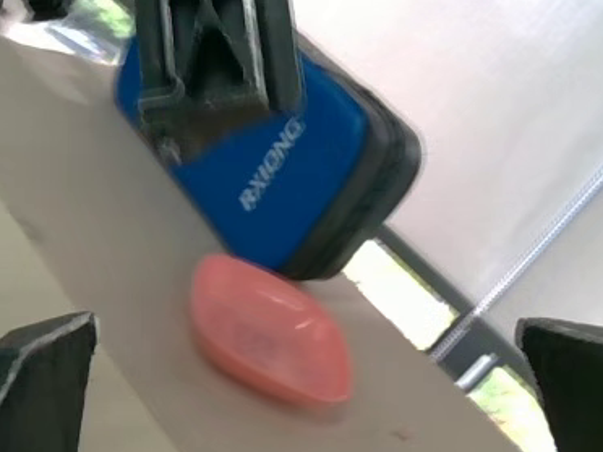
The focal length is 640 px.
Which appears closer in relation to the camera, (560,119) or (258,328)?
(258,328)

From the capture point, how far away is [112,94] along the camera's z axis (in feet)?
2.682

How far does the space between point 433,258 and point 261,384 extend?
44.1 cm

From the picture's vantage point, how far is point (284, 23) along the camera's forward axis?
0.105 metres

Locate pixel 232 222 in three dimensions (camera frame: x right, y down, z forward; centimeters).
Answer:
(-6.4, -0.2, 60.0)

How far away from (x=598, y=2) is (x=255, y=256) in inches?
21.20

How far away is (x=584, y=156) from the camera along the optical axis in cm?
79.1

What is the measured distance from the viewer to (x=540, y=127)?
81.6 cm

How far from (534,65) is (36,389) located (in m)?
0.845

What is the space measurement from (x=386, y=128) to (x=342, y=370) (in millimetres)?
217

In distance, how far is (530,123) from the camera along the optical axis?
822 mm

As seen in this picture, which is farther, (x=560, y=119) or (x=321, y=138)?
(x=560, y=119)

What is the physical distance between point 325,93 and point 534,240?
39.0 cm

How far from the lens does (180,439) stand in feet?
1.275

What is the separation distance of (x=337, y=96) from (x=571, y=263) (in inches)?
16.04

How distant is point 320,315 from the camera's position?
566mm

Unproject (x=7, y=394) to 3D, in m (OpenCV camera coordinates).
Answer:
(-0.032, 0.018, 0.068)

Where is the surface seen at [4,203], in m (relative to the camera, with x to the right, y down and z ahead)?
(-0.223, -0.017, 0.471)

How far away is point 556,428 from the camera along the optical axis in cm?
9.4

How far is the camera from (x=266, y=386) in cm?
46.9
